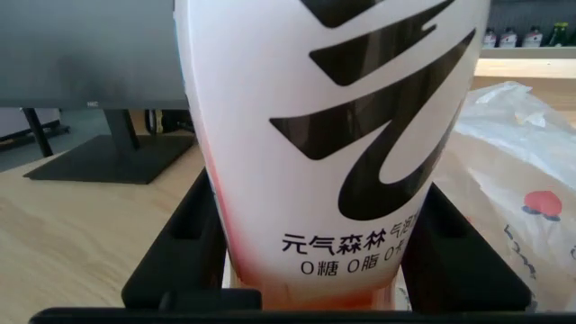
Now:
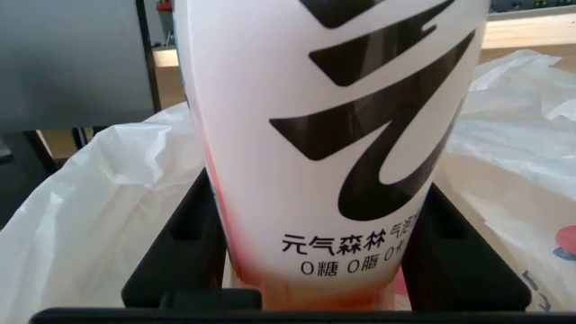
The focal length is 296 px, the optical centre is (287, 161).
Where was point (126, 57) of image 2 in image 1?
hidden
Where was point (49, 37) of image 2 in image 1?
[161, 40]
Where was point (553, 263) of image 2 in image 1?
[522, 216]
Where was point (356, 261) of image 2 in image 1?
on the gripper
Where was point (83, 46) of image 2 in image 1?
hidden
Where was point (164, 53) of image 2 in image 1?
hidden
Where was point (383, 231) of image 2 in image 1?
on the gripper
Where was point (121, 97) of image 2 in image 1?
hidden
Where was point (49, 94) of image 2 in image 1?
[155, 83]
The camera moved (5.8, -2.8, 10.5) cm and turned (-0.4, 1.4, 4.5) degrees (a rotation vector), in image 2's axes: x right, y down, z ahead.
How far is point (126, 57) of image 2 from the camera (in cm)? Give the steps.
Match in image 1: hidden, so can't triangulate
Depth ~ 32.7 cm
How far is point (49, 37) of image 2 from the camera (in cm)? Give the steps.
Match in image 1: (161, 40)
Lens distortion: small
With the camera's turn undone = (161, 40) rotated by (0.4, -1.4, -4.5) degrees = (143, 47)
Shift in x = 143 - 49 = 94 px
Pixels from centre = 143 - 287 = -144 px
Depth = (focal length * move right - pixels from centre * move ahead) / shift = (296 * 5.8 - (-144) * 10.5) / 94 = (1716.8 - (-1512)) / 94 = 3228.8 / 94 = 34.3 cm
